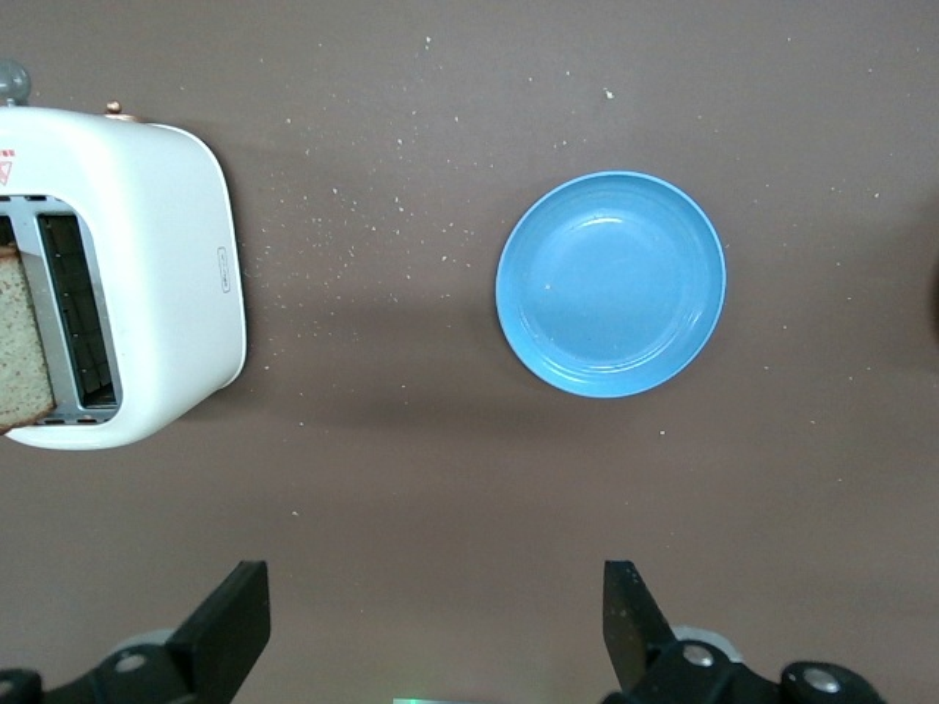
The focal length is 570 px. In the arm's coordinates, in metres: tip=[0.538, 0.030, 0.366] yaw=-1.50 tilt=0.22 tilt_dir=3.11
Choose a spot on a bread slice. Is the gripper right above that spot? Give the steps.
Bread slice: at (27, 402)
Where the gripper would land: (472, 301)
Offset right in the picture ≈ -0.280 m
Offset up in the picture ≈ -0.023 m
Picture right, in the arm's axes = (cos(yaw), sin(yaw)) = (cos(-1.50), sin(-1.50)) = (0.071, -0.997)
Picture up, in the arm's axes = (-sin(yaw), cos(yaw)) = (0.997, 0.071)
Move = offset right × picture right + offset up × picture up = -0.280 × (0.071, -0.997) + (-0.023) × (0.997, 0.071) = (-0.043, 0.278) m
New position = tip + move = (0.538, 0.030) + (-0.043, 0.278) = (0.495, 0.308) m
Distance to move = √((-0.043)² + 0.278²) = 0.281 m
Lined up (within 0.02 m)? 0.281 ≥ 0.02, so no
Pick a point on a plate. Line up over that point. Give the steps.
Plate: at (611, 279)
Where the gripper would land: (472, 301)
Offset right in the picture ≈ 0.124 m
Offset up in the picture ≈ 0.019 m
Picture right, in the arm's axes = (cos(yaw), sin(yaw)) = (cos(-1.50), sin(-1.50)) = (0.071, -0.997)
Picture up, in the arm's axes = (-sin(yaw), cos(yaw)) = (0.997, 0.071)
Move = offset right × picture right + offset up × picture up = 0.124 × (0.071, -0.997) + 0.019 × (0.997, 0.071) = (0.028, -0.122) m
New position = tip + move = (0.538, 0.030) + (0.028, -0.122) = (0.566, -0.092) m
Distance to move = √(0.028² + (-0.122)²) = 0.125 m
Lined up before moving (within 0.02 m)? 0.125 ≥ 0.02, so no
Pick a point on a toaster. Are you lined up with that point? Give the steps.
Toaster: at (115, 211)
Where the gripper would land: (472, 301)
Offset right in the picture ≈ -0.213 m
Offset up in the picture ≈ 0.092 m
Picture right, in the arm's axes = (cos(yaw), sin(yaw)) = (cos(-1.50), sin(-1.50)) = (0.071, -0.997)
Picture up, in the arm's axes = (-sin(yaw), cos(yaw)) = (0.997, 0.071)
Move = offset right × picture right + offset up × picture up = -0.213 × (0.071, -0.997) + 0.092 × (0.997, 0.071) = (0.077, 0.219) m
New position = tip + move = (0.538, 0.030) + (0.077, 0.219) = (0.615, 0.249) m
Distance to move = √(0.077² + 0.219²) = 0.232 m
Lined up (within 0.02 m)? 0.232 ≥ 0.02, so no
